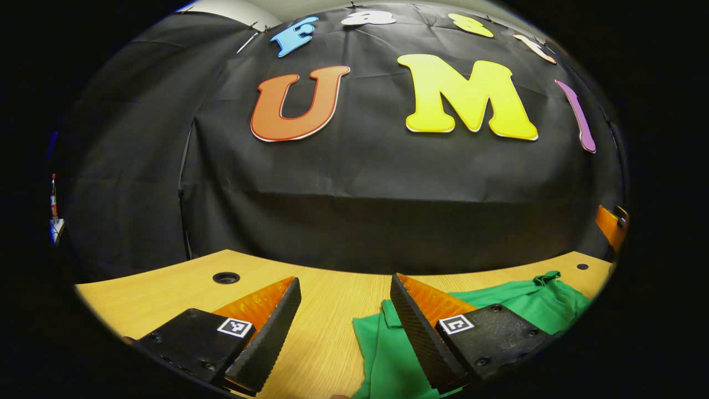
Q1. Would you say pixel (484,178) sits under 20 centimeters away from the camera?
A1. no

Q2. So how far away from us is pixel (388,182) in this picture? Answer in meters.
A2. 0.360 meters

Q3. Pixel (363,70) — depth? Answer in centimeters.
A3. 37.3 centimeters

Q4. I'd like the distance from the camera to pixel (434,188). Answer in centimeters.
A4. 34.1 centimeters

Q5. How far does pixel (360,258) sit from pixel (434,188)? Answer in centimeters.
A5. 23.8 centimeters

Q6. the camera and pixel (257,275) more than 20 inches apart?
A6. no

